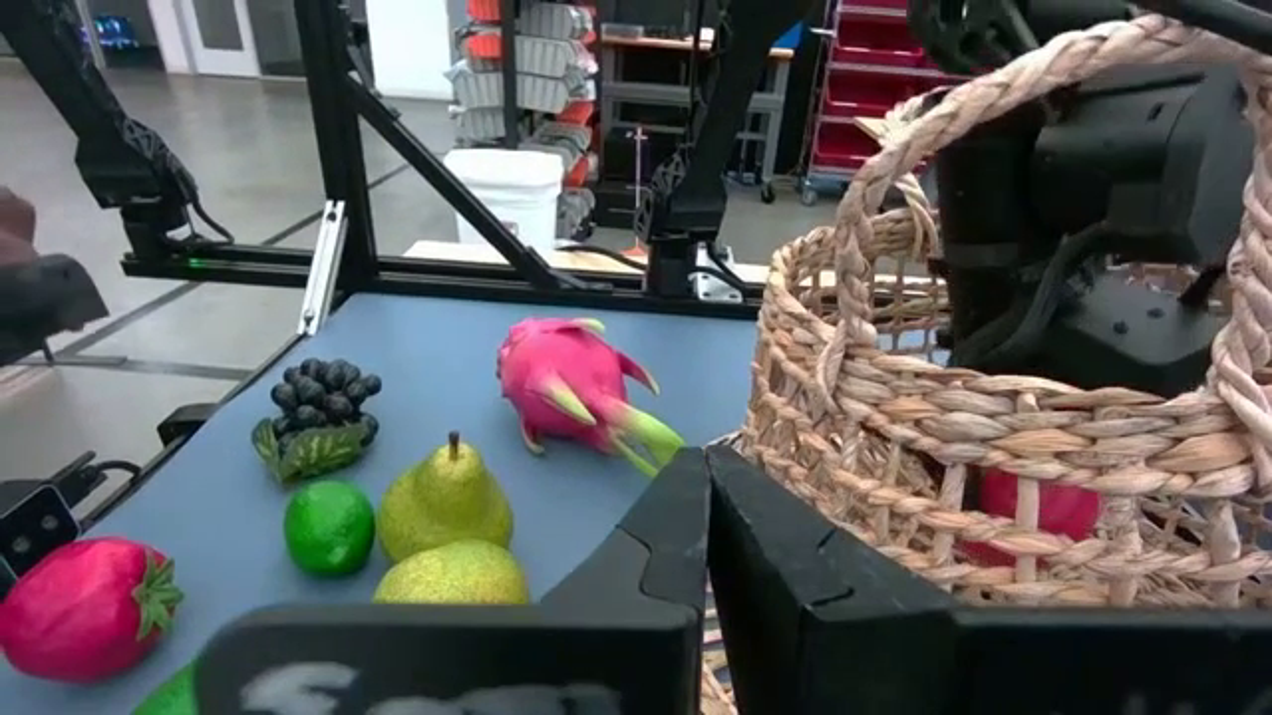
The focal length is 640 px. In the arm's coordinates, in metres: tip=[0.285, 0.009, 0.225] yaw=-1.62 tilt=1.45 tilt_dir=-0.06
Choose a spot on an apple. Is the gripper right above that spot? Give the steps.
Apple: pixel (1068, 511)
Spot straight below the gripper: below the picture
Offset right in the picture ≈ 0.128 m
Offset up in the picture ≈ 0.067 m
Picture right, in the arm's axes = (cos(yaw), sin(yaw)) = (cos(-1.62), sin(-1.62)) = (-0.049, -0.999)
Picture up, in the arm's axes = (-sin(yaw), cos(yaw)) = (0.999, -0.049)
Move = offset right * picture right + offset up * picture up = 0.128 * (-0.049, -0.999) + 0.067 * (0.999, -0.049) = (0.061, -0.131) m
Target = tip + move = (0.285, 0.009) + (0.061, -0.131) = (0.346, -0.122) m
Length of the move = sqrt(0.061^2 + (-0.131)^2) = 0.145 m
Lined up (within 0.02 m)? 0.145 >= 0.02, so no
